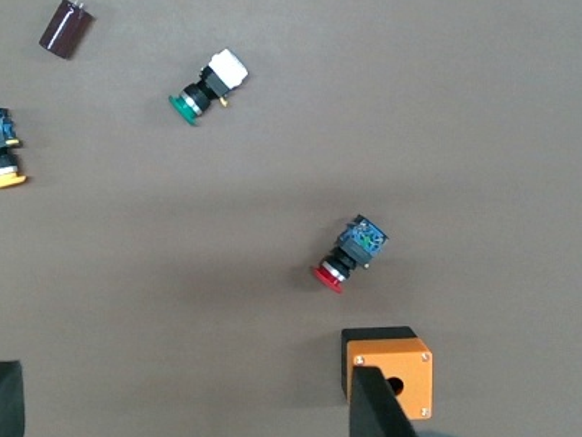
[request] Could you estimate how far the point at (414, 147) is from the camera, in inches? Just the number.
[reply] 23.2
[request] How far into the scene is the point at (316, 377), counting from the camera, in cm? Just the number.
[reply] 63.4
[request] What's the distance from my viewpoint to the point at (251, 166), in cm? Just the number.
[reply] 57.5
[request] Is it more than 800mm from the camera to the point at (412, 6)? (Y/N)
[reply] N
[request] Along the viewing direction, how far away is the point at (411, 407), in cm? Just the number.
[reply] 59.1
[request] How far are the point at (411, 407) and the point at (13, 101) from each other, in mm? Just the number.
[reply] 508
